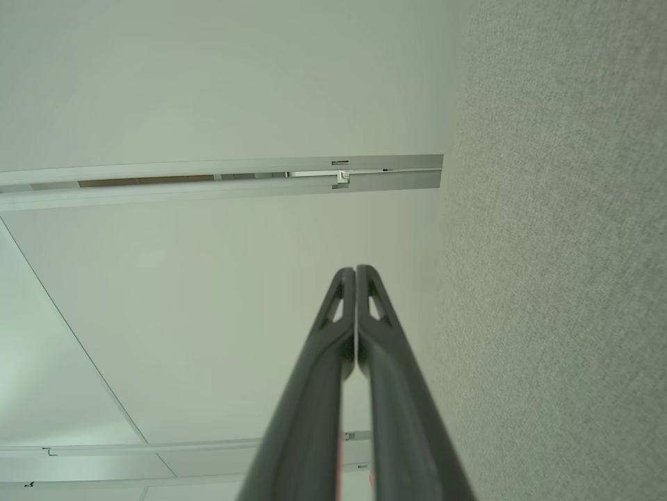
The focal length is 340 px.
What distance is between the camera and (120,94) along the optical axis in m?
0.644

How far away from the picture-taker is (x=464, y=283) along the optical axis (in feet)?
1.101

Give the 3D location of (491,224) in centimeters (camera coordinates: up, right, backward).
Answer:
(2.1, 12.8, -27.5)

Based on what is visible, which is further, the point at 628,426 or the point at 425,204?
the point at 425,204

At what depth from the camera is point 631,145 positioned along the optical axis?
14.5cm

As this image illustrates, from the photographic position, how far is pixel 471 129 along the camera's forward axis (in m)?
0.315

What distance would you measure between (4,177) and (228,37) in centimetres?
56.6

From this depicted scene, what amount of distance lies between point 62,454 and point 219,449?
0.580 meters

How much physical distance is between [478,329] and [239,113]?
58.6 cm

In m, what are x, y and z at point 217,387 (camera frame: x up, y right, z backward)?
(-0.427, -0.362, -1.077)

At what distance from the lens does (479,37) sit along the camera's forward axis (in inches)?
11.60

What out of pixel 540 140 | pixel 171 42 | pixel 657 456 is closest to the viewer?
pixel 657 456

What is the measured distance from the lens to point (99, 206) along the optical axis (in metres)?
0.760

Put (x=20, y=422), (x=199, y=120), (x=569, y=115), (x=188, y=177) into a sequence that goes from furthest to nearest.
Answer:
(x=20, y=422)
(x=188, y=177)
(x=199, y=120)
(x=569, y=115)

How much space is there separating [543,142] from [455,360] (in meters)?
0.247

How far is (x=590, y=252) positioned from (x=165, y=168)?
746 mm

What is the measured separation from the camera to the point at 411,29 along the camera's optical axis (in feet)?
1.941

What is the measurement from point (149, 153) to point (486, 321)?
2.311ft

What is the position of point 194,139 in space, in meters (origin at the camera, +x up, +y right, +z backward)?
(0.223, -0.279, -0.694)

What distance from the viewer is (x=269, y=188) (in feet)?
2.468

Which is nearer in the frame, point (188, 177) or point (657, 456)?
point (657, 456)

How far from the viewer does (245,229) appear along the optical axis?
80.6 centimetres

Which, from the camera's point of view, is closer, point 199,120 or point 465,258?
point 465,258
